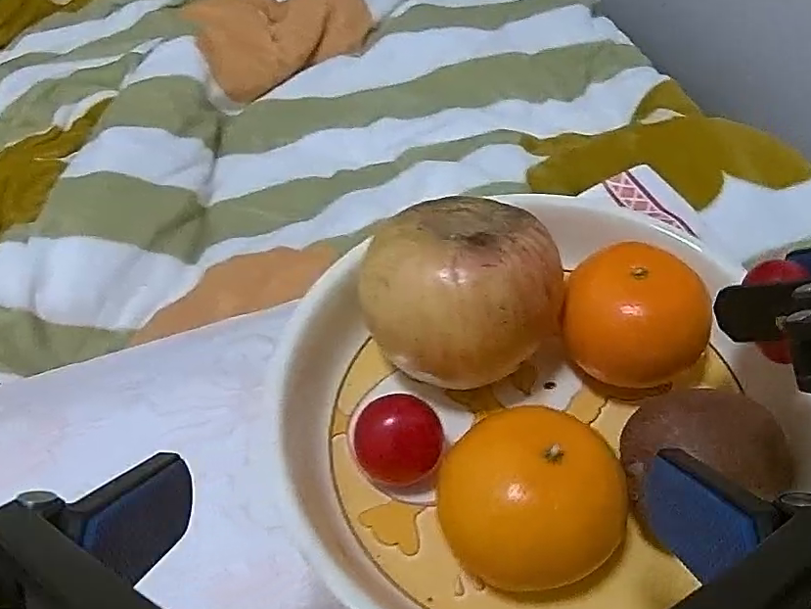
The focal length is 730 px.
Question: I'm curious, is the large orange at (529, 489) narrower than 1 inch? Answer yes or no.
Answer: No

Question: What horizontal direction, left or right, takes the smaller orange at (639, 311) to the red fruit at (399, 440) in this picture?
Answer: Left

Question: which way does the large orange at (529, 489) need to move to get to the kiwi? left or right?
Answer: Right

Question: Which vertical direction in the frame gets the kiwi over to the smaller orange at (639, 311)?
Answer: Up

